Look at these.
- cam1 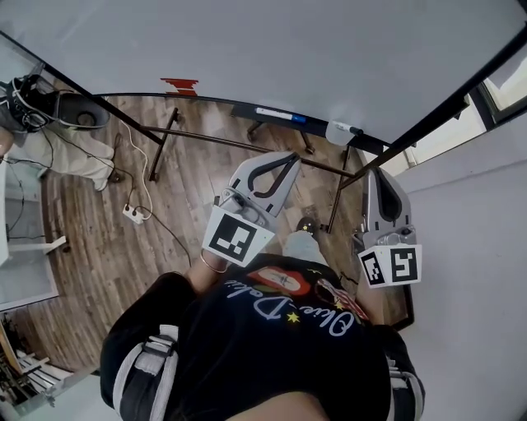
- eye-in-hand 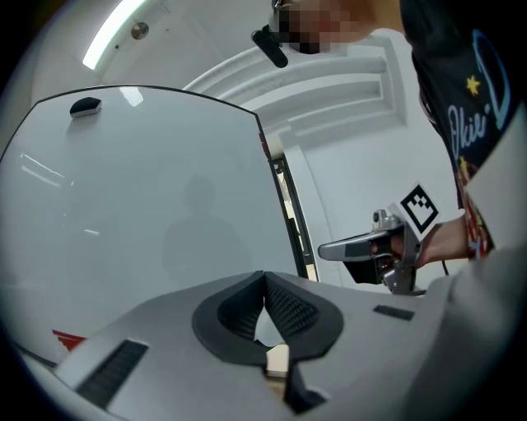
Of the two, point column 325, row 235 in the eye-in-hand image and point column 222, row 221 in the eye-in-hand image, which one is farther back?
point column 325, row 235 in the eye-in-hand image

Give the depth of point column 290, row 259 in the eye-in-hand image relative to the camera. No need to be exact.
386 mm

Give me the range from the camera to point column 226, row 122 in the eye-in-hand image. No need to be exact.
427 mm

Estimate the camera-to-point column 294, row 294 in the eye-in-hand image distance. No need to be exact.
66 mm

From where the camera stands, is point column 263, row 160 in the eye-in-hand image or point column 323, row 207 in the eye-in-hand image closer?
point column 263, row 160 in the eye-in-hand image

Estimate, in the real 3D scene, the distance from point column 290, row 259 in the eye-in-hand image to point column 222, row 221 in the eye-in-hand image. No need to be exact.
246 mm

